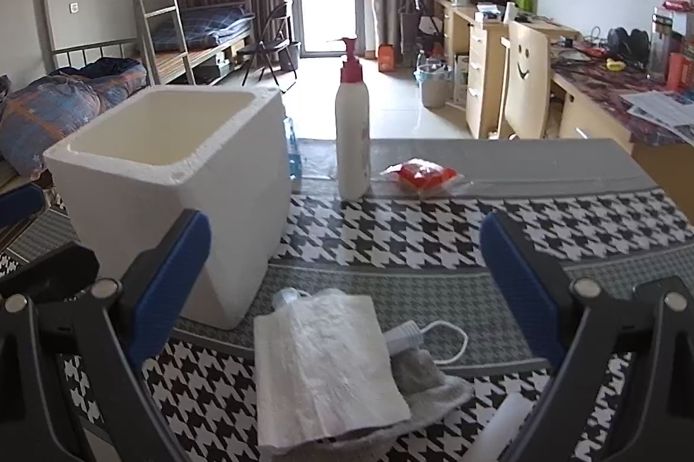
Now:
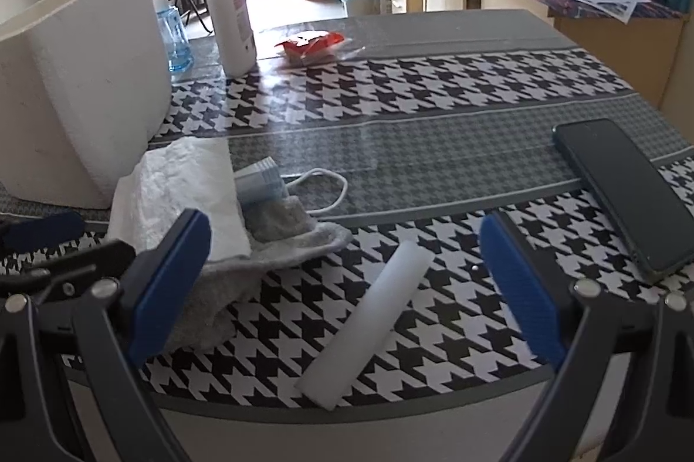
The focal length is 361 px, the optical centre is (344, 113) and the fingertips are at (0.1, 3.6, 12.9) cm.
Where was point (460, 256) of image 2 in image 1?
[550, 402]
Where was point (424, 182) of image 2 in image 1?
[527, 338]
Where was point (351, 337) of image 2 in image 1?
out of view
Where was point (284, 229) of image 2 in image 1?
[418, 381]
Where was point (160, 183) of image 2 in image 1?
[315, 341]
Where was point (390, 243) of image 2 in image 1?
[499, 391]
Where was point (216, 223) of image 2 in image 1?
[379, 389]
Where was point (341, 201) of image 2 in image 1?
[461, 354]
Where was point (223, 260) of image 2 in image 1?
[391, 425]
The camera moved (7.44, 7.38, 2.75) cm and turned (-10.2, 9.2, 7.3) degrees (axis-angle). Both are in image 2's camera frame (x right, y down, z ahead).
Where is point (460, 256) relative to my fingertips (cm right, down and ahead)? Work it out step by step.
In image 1: (550, 402)
Lens distortion: too large to triangulate
Estimated depth ≈ 19.5 cm
Right of the camera ≈ 6.9 cm
Down from the camera ≈ 8.5 cm
From the fingertips = (right, down, depth) - fingertips = (6.9, 8.5, 19.5) - (0.1, 3.6, 12.9) = (6.8, 4.9, 6.6) cm
If I closed now, would that point be between the fingertips? no
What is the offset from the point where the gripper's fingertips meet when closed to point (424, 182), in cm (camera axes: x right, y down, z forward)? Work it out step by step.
In image 1: (527, 338)
Lens distortion: too large to triangulate
Estimated depth ≈ 24.9 cm
Right of the camera ≈ 5.7 cm
Down from the camera ≈ 4.9 cm
From the fingertips = (right, down, depth) - fingertips = (5.7, 4.9, 24.9) - (0.1, 3.6, 12.9) = (5.6, 1.3, 12.0) cm
If I closed now, would that point be between the fingertips? no
